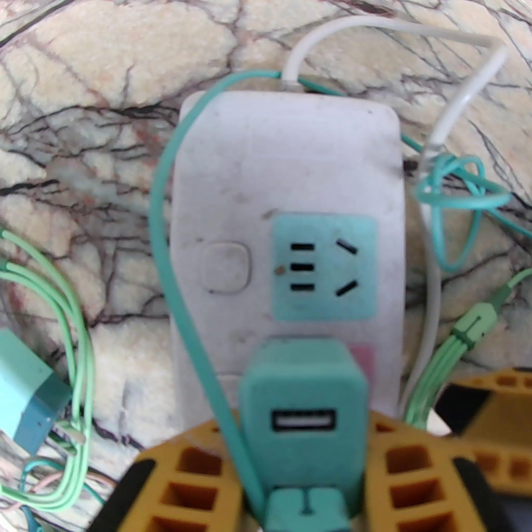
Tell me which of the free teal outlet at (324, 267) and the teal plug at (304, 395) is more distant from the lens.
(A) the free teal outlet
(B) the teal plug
A
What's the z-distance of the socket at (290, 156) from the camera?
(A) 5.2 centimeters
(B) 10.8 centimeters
B
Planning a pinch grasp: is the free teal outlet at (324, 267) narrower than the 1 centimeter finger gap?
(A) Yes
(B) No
B
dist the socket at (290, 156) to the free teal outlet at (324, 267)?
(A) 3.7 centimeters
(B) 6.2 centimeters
A
